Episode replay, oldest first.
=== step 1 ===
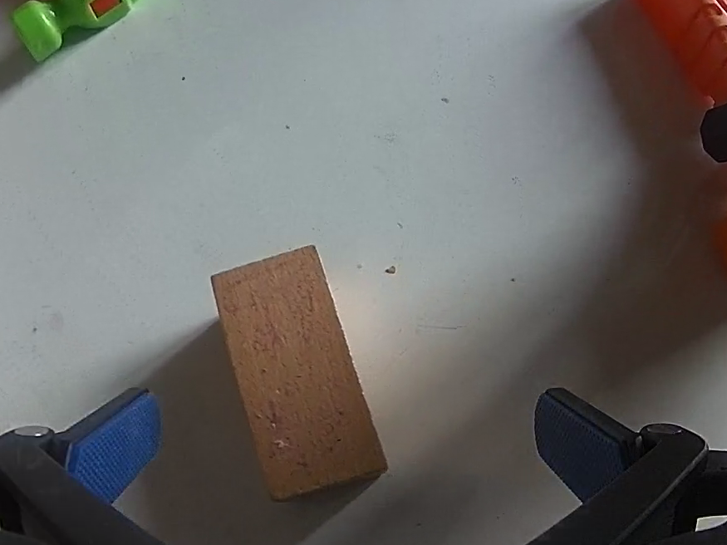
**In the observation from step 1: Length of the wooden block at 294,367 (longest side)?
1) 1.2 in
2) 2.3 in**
2

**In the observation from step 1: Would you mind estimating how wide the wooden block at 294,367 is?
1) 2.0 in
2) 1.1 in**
2

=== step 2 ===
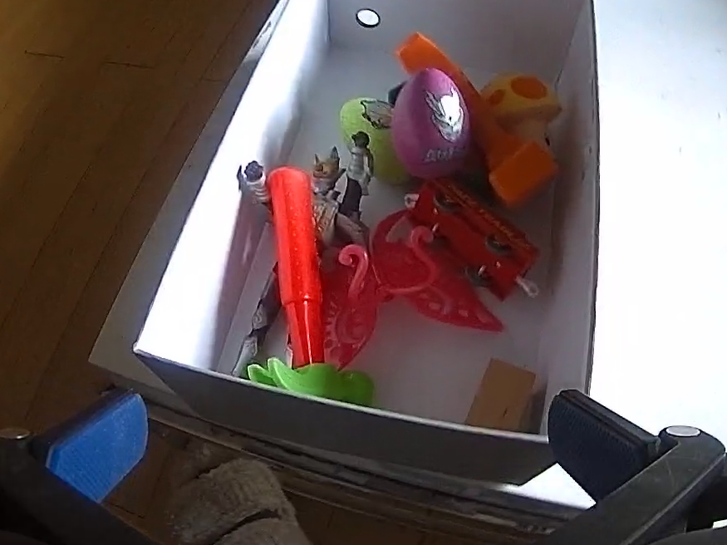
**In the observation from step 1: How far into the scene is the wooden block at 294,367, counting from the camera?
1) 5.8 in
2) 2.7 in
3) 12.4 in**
1

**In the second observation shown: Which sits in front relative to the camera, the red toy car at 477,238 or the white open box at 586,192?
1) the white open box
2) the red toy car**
1

